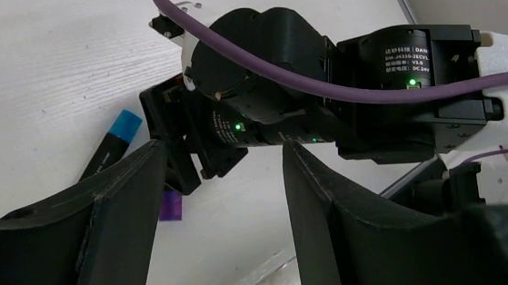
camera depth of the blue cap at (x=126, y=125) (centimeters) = 38.9
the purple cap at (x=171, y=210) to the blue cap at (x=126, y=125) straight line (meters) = 0.104
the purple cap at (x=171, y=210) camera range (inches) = 15.1
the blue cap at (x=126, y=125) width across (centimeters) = 2.5
